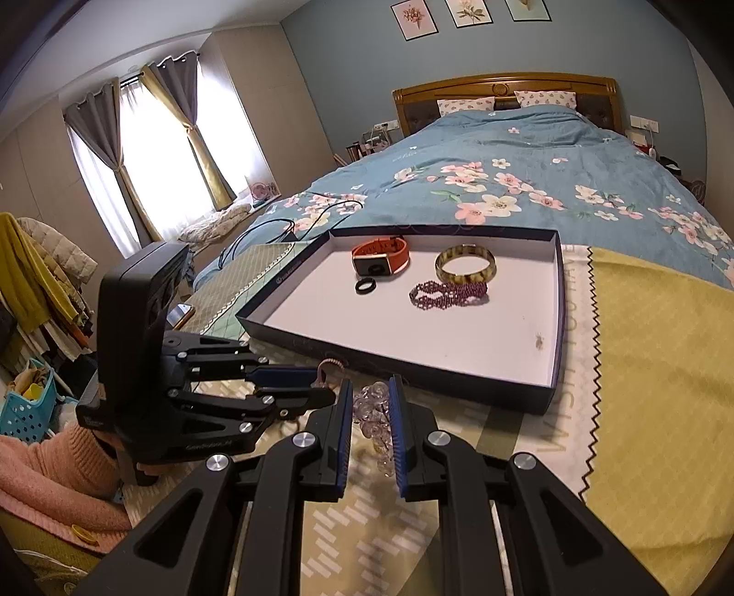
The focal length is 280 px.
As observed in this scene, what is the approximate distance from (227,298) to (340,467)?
1.301ft

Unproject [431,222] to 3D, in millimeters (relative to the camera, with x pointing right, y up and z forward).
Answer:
(118, 179, 502)

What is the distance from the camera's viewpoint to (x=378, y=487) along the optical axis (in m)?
0.144

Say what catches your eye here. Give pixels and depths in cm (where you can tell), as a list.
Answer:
- clear bead bracelet (374, 413)
- yellow cloth (665, 367)
- black cable (275, 229)
- blue floral quilt (528, 174): 64.6 cm
- turquoise basket (28, 413)

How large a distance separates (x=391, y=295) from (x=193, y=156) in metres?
2.693

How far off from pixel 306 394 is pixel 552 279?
0.763 feet

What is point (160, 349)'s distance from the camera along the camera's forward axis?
0.498 feet

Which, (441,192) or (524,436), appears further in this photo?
(441,192)

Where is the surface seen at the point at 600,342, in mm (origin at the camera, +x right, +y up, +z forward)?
(173, -19, 158)

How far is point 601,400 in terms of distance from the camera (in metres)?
0.129

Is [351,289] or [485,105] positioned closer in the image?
[351,289]

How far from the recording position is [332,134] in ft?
8.136

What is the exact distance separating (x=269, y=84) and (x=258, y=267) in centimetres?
260.9

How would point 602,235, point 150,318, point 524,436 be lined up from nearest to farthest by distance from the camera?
point 150,318
point 524,436
point 602,235

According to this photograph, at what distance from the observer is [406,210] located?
0.553m

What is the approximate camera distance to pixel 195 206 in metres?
2.068

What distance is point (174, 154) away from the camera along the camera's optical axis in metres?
1.727

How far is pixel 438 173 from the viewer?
0.659 metres
